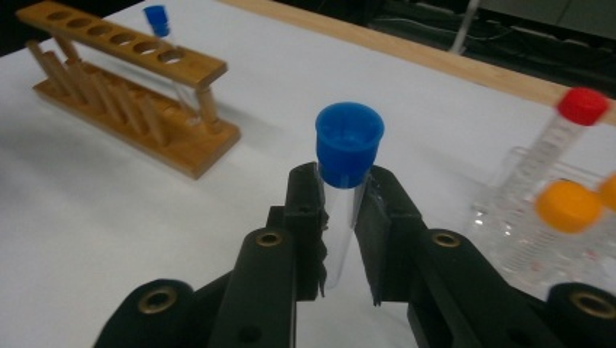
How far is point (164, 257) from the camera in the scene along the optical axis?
0.779 feet

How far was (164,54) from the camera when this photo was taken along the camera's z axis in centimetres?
26.7

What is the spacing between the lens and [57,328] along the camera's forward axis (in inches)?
8.06

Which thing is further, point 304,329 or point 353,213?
point 304,329

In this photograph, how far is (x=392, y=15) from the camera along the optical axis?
74.89 inches

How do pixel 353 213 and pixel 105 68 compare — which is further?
pixel 105 68

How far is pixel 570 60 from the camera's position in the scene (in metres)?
1.59

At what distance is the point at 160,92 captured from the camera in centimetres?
37.1

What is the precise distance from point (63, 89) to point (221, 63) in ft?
0.67

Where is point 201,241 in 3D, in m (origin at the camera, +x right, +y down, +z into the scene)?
(-0.083, 0.053, 0.247)

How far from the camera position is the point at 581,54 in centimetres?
162.1

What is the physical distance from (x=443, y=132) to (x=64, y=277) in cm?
35.8

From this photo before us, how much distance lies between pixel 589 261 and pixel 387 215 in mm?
154

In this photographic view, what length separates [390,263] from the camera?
7.7cm

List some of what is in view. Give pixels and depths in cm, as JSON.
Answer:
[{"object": "blue cap", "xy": [349, 142], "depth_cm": 6.6}]

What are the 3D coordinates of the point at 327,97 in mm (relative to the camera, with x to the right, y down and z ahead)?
(24, -90, 370)

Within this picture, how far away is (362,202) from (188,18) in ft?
1.73
